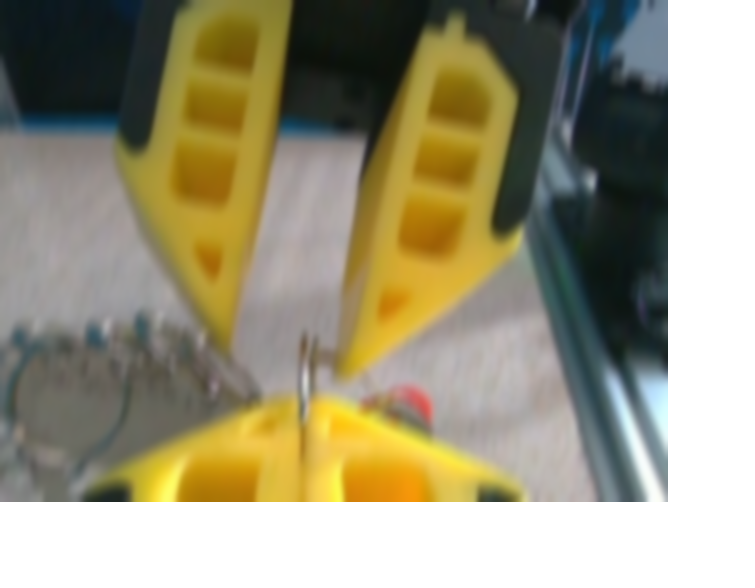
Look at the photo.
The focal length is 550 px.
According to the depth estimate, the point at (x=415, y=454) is 7.3 cm from the camera.
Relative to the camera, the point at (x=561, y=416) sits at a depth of 32.7 cm.
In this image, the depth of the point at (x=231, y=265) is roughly 9.1 cm.
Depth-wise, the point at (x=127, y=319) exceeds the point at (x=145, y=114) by 31.1 cm.
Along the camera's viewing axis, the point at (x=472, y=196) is 9.6 cm out.
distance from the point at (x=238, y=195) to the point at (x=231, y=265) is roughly 1.2 cm
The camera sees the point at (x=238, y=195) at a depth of 9.2 cm.
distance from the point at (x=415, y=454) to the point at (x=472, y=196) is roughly 4.5 cm
